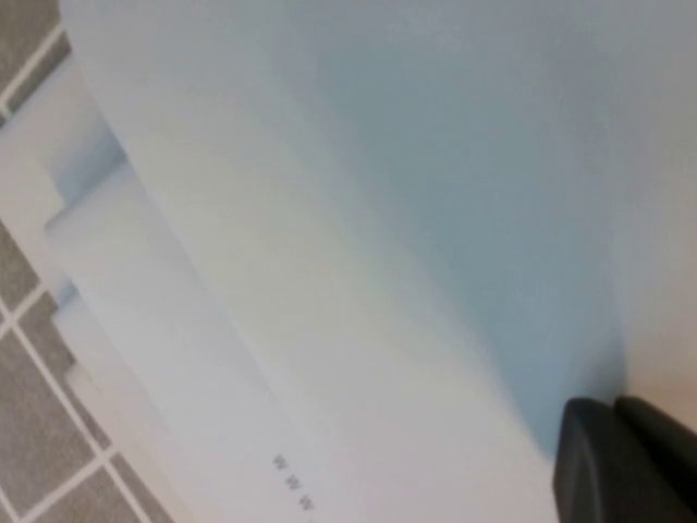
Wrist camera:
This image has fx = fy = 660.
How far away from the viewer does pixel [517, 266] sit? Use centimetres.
Estimated at 12.4 cm.
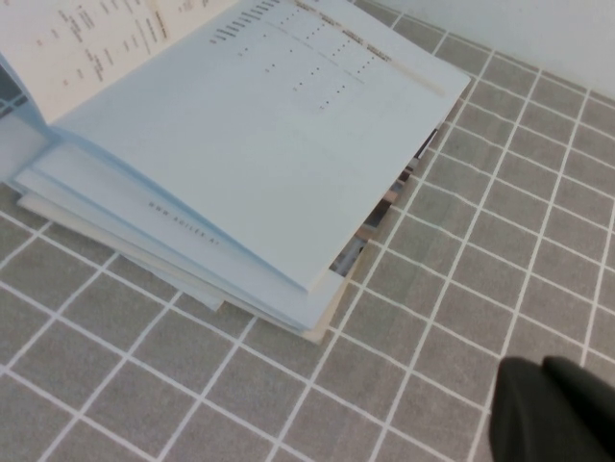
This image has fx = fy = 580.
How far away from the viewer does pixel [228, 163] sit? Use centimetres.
Estimated at 39.0 cm.
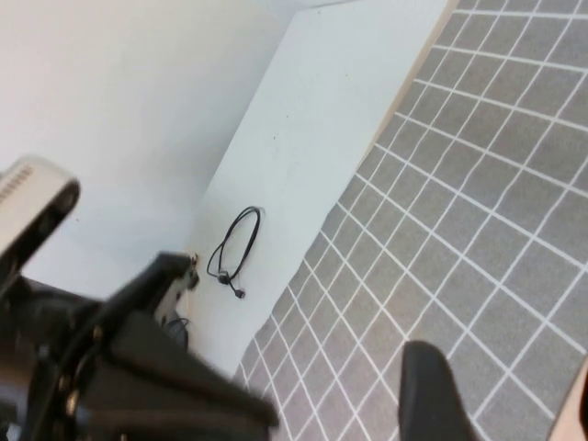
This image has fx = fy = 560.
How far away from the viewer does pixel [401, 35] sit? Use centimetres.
Estimated at 70.5 cm.
